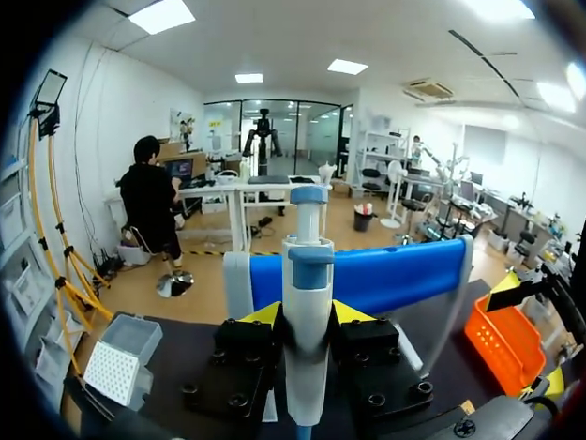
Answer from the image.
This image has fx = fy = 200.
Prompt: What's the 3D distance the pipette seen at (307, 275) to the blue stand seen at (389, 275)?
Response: 0.13 metres

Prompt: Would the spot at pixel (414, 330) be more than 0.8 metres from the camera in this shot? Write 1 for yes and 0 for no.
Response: 0

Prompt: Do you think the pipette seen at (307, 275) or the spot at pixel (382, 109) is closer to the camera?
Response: the pipette seen at (307, 275)

